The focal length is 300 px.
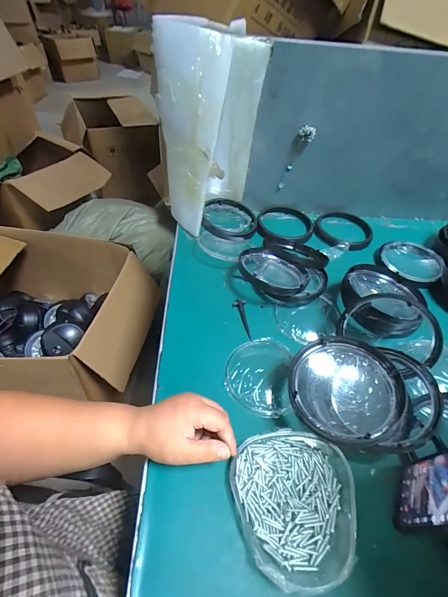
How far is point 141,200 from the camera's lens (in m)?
1.837

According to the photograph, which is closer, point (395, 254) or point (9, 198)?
point (395, 254)

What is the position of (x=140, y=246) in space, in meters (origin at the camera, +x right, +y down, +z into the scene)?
(-0.381, -0.236, 1.371)

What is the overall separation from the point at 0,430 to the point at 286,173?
0.700 meters

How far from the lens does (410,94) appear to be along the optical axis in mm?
601

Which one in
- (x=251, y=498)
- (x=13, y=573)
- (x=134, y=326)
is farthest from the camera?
(x=134, y=326)

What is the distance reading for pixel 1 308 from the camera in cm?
110.7

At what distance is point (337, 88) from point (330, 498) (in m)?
0.682

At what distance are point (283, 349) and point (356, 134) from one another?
503mm

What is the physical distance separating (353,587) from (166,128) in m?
0.740

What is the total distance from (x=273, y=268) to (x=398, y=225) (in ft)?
1.365

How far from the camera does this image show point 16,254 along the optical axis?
3.593 ft

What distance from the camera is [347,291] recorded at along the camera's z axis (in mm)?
522

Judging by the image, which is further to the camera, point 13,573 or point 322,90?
point 322,90

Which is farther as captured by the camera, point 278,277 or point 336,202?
point 336,202

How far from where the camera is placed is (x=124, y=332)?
1061 mm

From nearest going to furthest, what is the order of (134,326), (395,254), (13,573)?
(13,573) → (395,254) → (134,326)

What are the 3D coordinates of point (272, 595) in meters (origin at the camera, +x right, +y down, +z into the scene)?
(0.050, 0.302, 0.305)

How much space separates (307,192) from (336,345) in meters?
0.469

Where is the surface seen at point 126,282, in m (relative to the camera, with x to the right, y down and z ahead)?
(-0.332, -0.054, 1.021)

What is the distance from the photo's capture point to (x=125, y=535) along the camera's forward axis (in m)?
0.464

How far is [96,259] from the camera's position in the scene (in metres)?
1.099

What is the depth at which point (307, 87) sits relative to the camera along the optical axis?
558 mm
